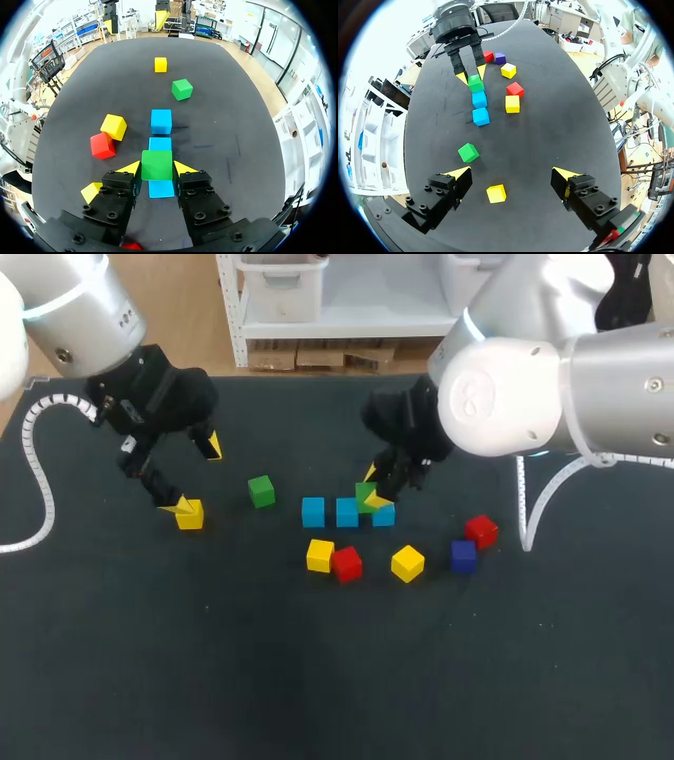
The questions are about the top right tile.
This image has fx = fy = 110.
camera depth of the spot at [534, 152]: 23.2 centimetres
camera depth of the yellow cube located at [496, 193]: 18.4 centimetres
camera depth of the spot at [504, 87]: 28.7 centimetres
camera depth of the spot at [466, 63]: 33.6 centimetres
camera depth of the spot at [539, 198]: 20.0 centimetres
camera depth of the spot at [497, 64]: 31.8 centimetres
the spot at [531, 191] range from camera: 20.6 centimetres
